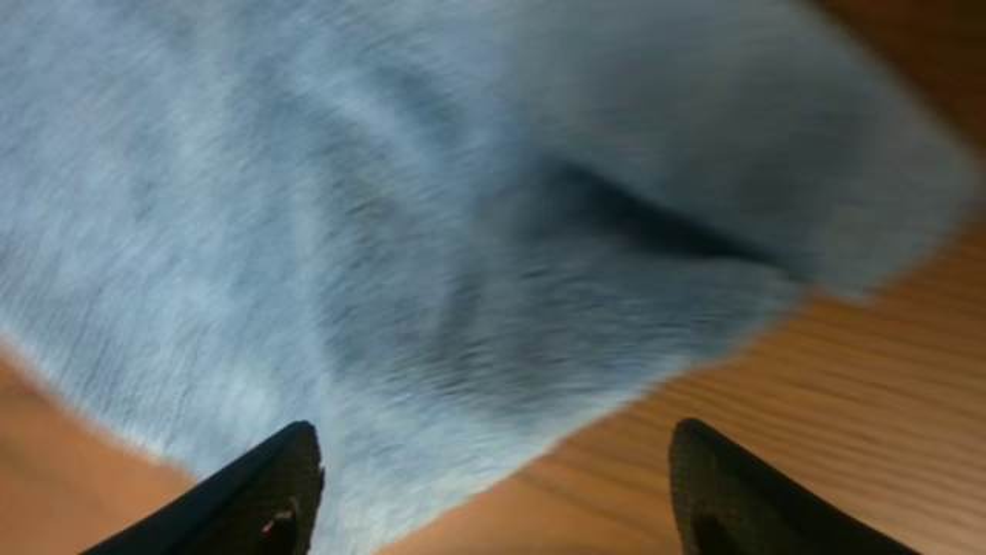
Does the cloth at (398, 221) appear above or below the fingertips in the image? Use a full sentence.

In the image, the cloth at (398, 221) is above the fingertips.

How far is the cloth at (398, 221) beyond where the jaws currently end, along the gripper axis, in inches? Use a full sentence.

Along the gripper's pointing direction, the cloth at (398, 221) lies ahead of the fingertips by 2.7 inches.

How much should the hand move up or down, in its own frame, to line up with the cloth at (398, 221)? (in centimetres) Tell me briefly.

You'd move 2.4 centimetres up.

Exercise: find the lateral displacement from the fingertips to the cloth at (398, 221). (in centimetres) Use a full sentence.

Seen from the wrist camera, the cloth at (398, 221) is offset from the fingertips by 2.7 centimetres left.

